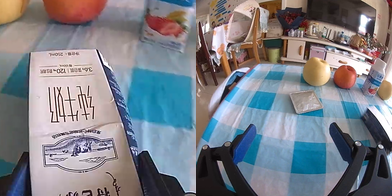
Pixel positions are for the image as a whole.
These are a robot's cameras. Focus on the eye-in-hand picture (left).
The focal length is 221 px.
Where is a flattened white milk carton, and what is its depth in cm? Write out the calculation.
Pixel: (76, 136)
Edge pixels: (28, 149), (136, 144)
Size in pixels = √((136 − 28)² + (149 − 144)²) = 108 px
Physical size ≈ 5.4 cm
Distance = focal length × physical size ÷ size in pixels = 221 × 5.4 ÷ 108 = 11.1 cm
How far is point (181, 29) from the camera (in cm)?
18.7
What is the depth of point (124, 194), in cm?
9.2
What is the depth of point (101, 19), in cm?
24.9
